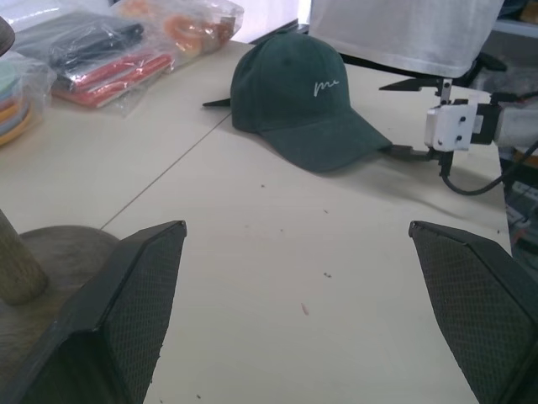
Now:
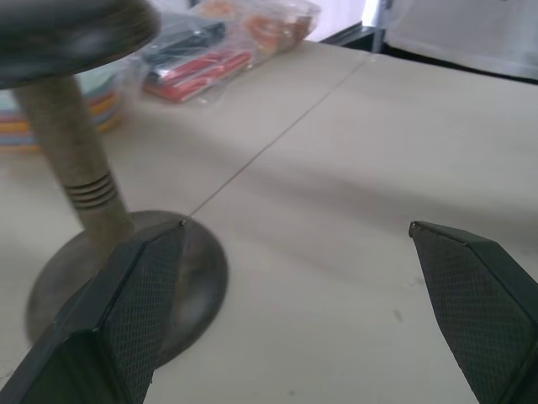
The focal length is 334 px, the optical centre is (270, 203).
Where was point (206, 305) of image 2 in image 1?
hidden
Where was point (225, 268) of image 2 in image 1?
hidden
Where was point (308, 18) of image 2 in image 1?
[232, 18]
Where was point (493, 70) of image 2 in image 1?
[407, 69]
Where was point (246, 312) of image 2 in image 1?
hidden
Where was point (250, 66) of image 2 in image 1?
[171, 68]
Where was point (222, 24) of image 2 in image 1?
[139, 26]
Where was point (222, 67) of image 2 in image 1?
[141, 71]
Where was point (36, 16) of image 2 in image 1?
out of view
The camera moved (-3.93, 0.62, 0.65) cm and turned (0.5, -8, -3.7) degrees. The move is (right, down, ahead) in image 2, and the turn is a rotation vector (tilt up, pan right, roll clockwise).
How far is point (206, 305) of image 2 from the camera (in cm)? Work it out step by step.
Match in image 1: hidden, so can't triangulate
Depth by eye ≈ 25.3 cm
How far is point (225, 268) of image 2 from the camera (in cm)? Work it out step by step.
Match in image 1: hidden, so can't triangulate
Depth by eye ≈ 28.4 cm
